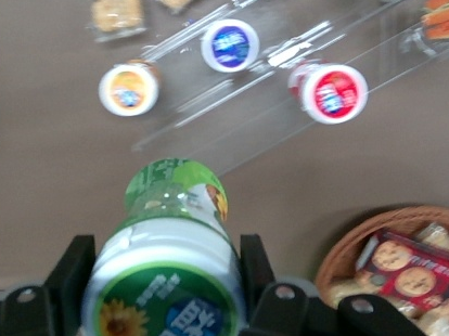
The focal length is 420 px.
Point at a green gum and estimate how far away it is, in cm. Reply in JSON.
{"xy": [165, 297], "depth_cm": 12.9}
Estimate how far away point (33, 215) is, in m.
0.657
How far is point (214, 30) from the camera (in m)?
0.437
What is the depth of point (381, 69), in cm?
60.9
